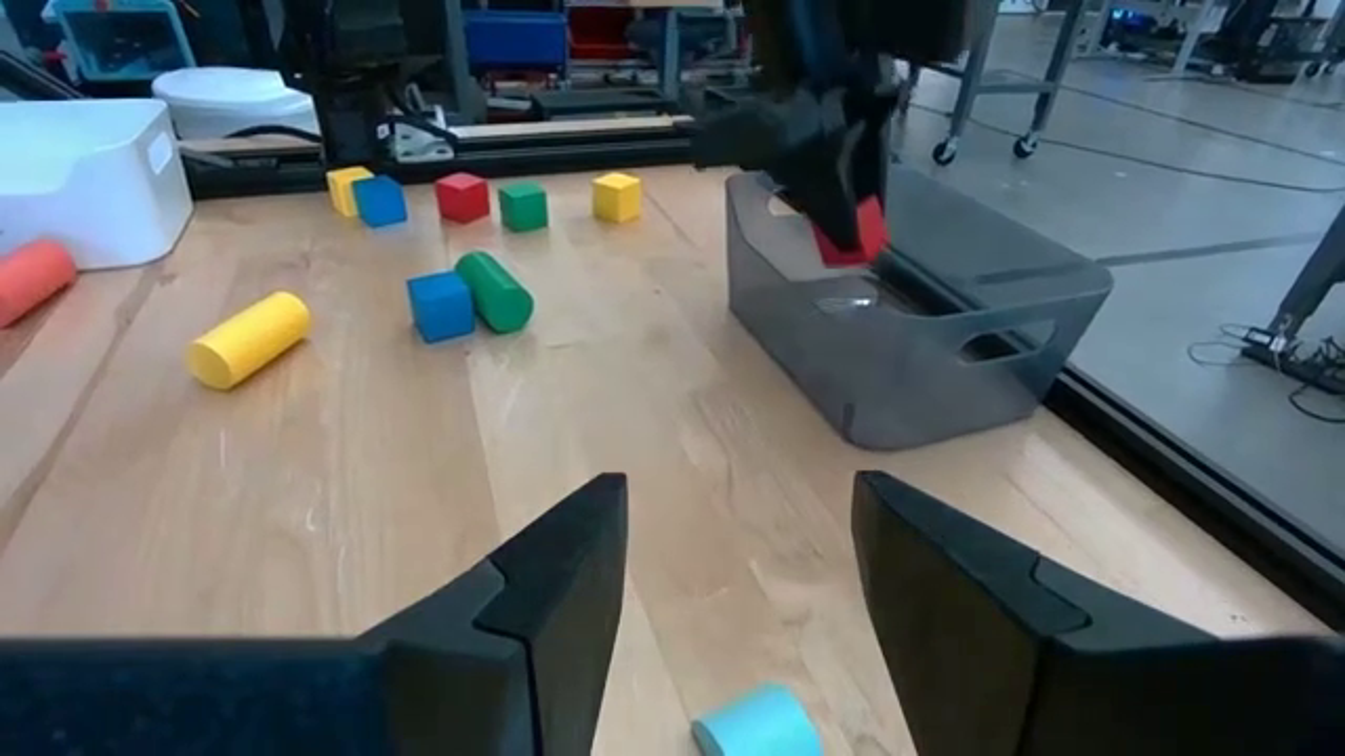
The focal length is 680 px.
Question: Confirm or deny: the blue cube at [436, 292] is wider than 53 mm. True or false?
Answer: False.

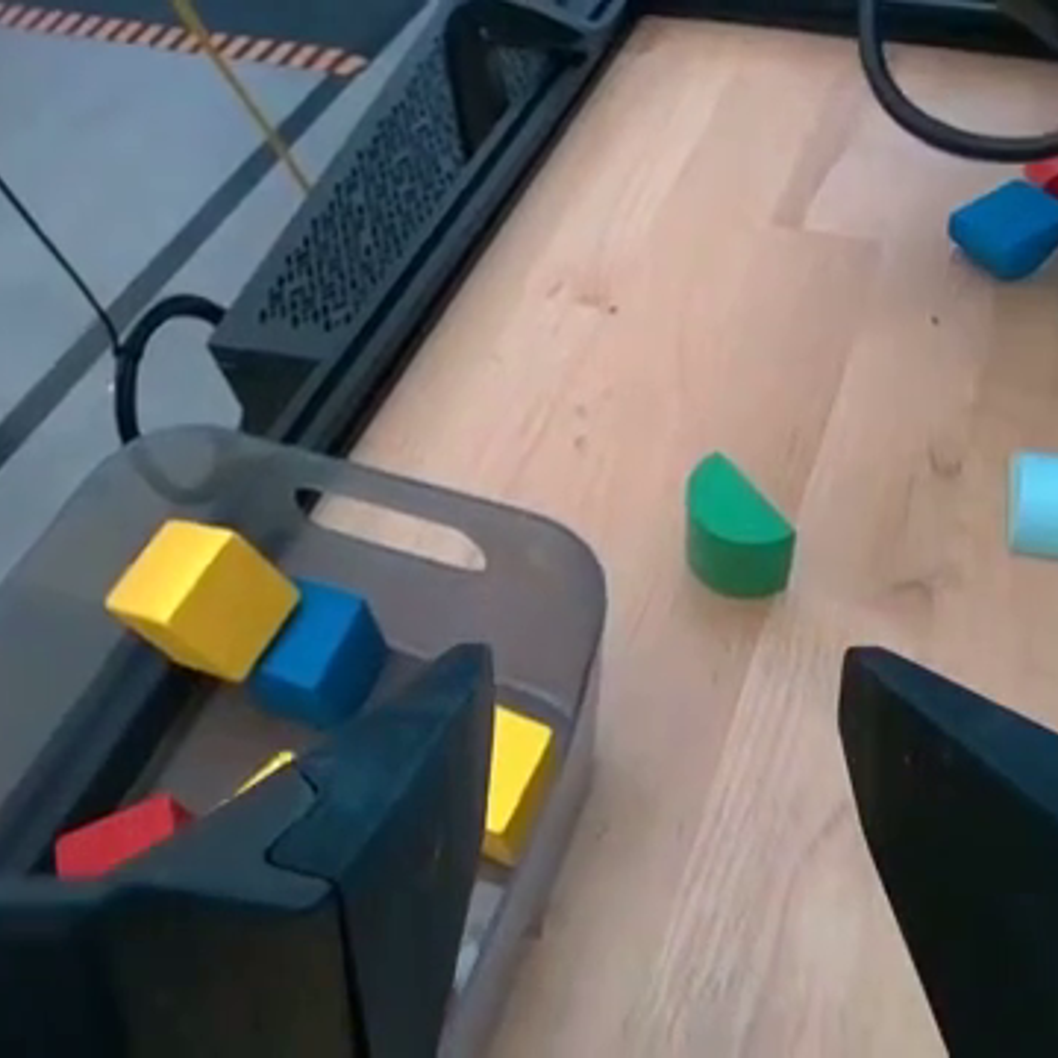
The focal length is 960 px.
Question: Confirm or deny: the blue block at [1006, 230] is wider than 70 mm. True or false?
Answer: False.

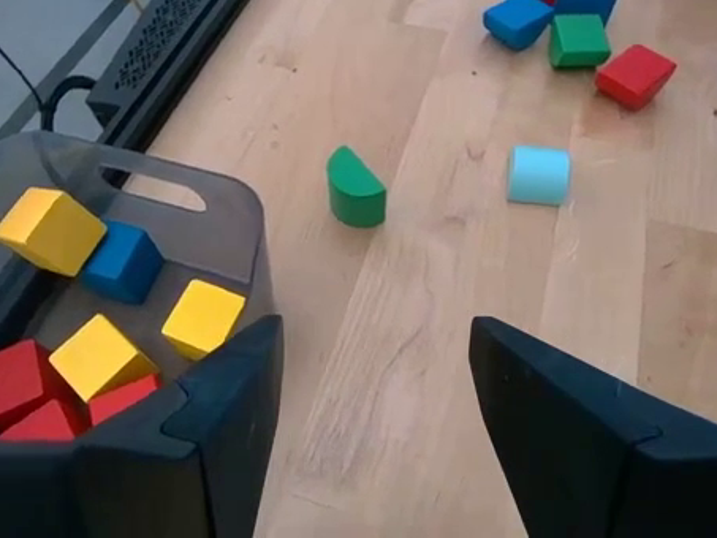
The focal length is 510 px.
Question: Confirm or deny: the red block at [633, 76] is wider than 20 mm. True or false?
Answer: True.

